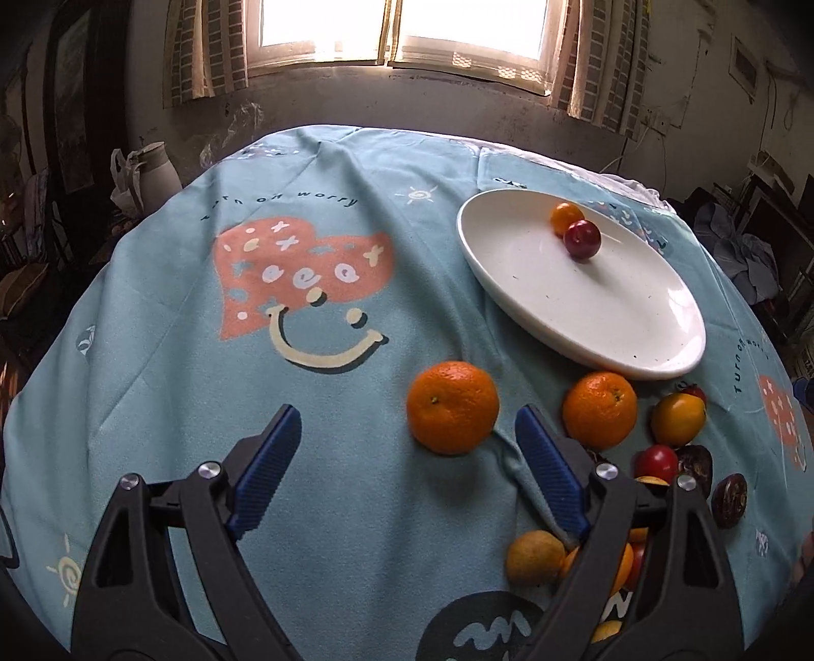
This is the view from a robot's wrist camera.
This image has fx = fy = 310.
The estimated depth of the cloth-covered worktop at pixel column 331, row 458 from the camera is 13.6cm.
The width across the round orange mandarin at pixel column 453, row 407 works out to 4.4cm.
